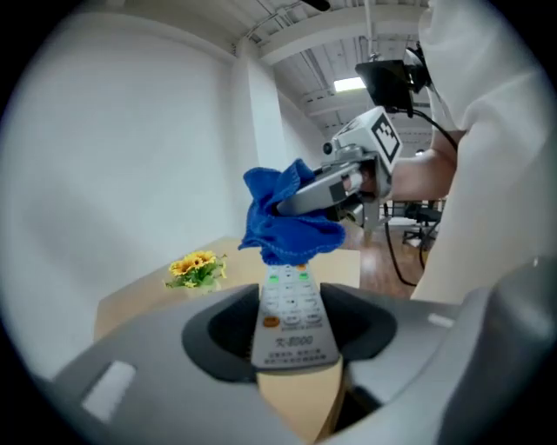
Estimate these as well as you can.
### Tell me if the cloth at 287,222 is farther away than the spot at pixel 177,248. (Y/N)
N

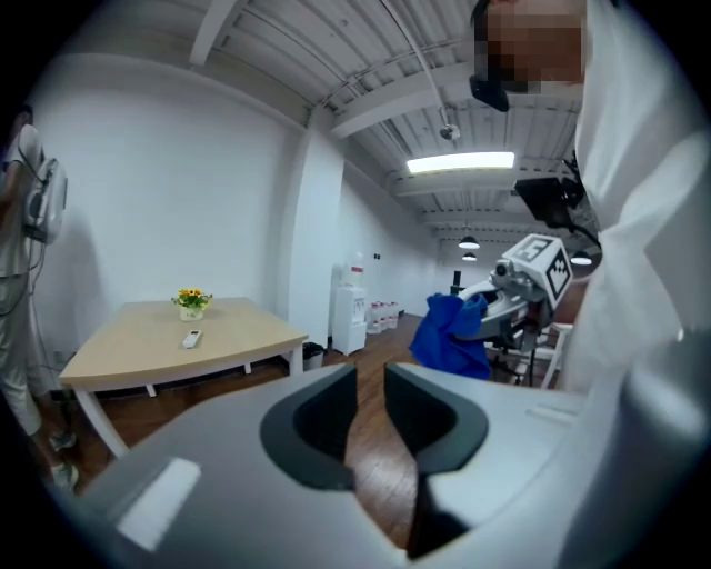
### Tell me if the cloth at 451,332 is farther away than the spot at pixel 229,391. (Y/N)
N

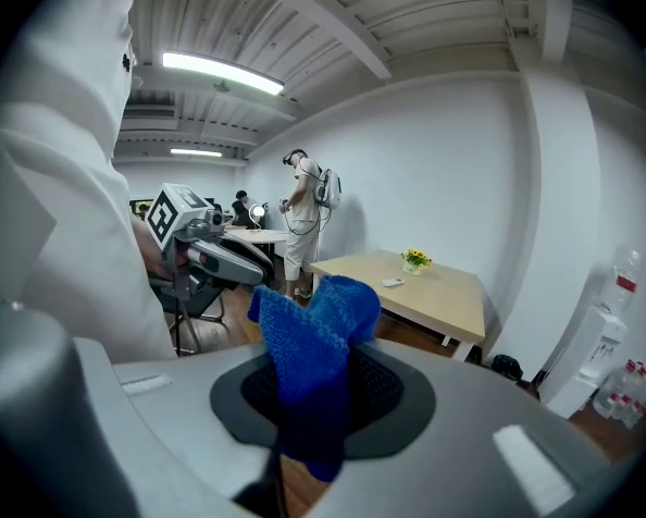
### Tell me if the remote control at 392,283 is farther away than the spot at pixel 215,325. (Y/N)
N

